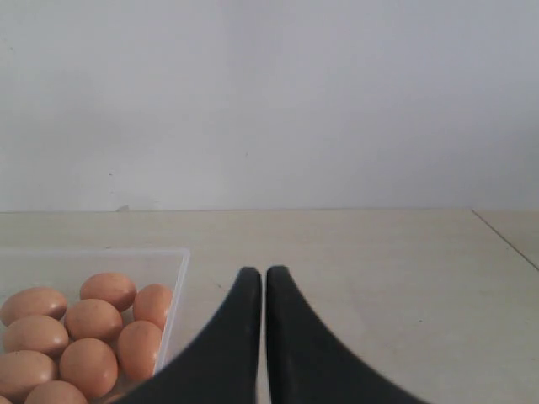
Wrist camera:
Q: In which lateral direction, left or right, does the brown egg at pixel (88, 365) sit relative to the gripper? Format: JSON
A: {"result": "left"}
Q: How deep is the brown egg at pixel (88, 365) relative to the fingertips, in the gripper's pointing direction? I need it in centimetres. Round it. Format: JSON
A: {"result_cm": 16}
